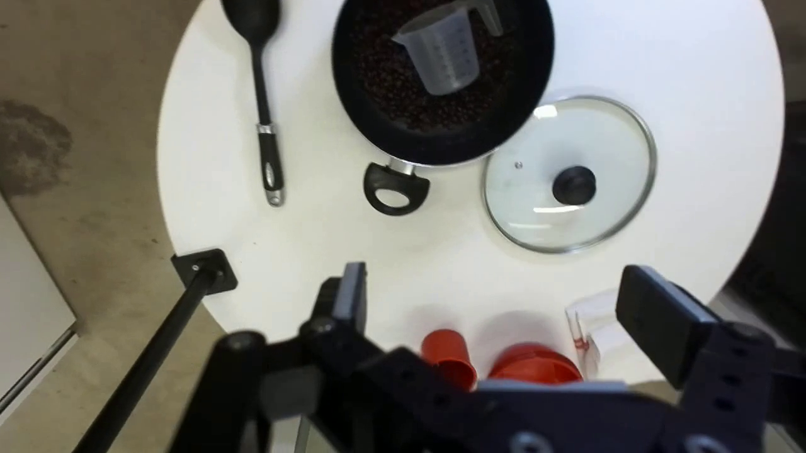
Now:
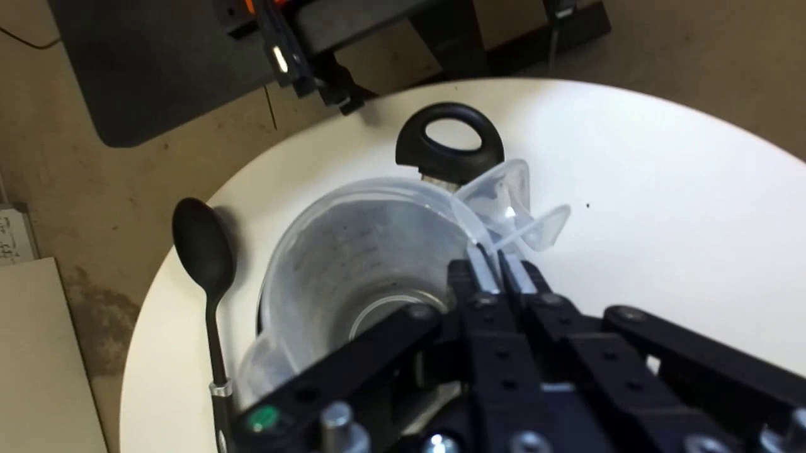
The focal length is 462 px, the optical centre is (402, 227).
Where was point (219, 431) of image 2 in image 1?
[266, 164]
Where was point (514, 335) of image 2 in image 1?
on the gripper
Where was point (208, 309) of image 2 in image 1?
[252, 54]
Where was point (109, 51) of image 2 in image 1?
out of view
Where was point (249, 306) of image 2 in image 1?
[286, 58]
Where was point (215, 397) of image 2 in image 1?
[262, 135]
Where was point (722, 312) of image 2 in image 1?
[649, 48]
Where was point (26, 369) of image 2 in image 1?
out of view
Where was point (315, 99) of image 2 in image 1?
out of view
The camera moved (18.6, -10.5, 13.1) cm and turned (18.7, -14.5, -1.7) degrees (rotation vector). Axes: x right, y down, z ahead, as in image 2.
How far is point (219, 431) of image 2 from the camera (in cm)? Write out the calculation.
Match in image 1: (266, 164)
Lens distortion: small
Corrected for the turn = (266, 164) rotated by (-18.7, 14.5, 1.7) degrees = (387, 314)
Parallax in x = 387 - 219 = 168 px
Pixels from centre = 387 - 402 = -15 px
Depth = (focal length * move right - pixels from centre * move ahead) / parallax = (462 * 18.6 - (-15) * 13.1) / 168 = (8593.2 - (-196.5)) / 168 = 8789.7 / 168 = 52.3 cm
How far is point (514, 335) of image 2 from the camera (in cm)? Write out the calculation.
Match in image 1: it moves with the camera, so can't triangulate
Depth by eye ≈ 10.5 cm
